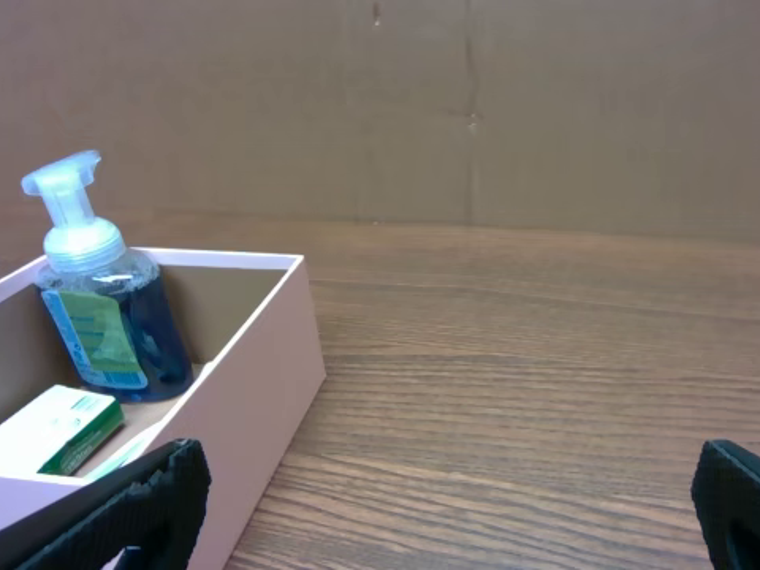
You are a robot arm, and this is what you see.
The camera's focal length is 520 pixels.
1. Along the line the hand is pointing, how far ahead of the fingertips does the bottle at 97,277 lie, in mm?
approximately 224 millimetres
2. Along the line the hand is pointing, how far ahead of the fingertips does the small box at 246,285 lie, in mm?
approximately 254 millimetres
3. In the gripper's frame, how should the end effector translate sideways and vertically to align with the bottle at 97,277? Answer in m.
left by 0.223 metres / down by 0.061 metres
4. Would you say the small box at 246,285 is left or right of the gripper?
left
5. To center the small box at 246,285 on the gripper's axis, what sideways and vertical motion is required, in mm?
left by 140 millimetres / down by 80 millimetres
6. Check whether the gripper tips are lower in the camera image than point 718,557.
no
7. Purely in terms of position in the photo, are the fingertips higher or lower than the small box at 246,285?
lower
